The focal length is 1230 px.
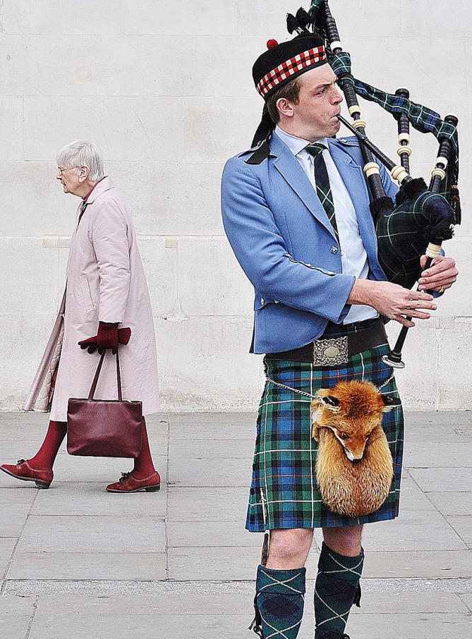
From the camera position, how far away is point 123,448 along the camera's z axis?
6.31 m

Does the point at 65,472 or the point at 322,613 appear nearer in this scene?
the point at 322,613

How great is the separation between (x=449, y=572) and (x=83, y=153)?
2930 millimetres

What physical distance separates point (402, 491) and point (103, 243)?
2.12 m

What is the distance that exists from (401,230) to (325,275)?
23 centimetres

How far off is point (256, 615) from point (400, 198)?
122cm

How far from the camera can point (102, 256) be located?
6.40 m

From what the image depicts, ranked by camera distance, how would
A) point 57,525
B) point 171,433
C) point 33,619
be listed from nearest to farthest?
point 33,619 → point 57,525 → point 171,433

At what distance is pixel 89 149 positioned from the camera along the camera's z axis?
655cm

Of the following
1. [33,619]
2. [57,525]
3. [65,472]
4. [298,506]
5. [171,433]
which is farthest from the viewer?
[171,433]

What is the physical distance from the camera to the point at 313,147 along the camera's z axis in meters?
3.51

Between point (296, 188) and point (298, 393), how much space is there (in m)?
0.57

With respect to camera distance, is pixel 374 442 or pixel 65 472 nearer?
pixel 374 442

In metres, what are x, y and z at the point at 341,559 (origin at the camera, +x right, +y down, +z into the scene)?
(0.30, 0.69, 3.50)

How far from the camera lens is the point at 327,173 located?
3506mm

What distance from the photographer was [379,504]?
3.39 meters

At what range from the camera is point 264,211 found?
11.1 feet

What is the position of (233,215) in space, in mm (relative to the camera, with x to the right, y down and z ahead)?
(-6, -288, 3411)

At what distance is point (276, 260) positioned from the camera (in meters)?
3.32

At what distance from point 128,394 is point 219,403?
10.1ft

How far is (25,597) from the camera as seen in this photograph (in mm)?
4693

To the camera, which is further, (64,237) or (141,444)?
(64,237)

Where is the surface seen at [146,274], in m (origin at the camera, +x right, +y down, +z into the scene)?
(-0.70, -0.35, 9.66)
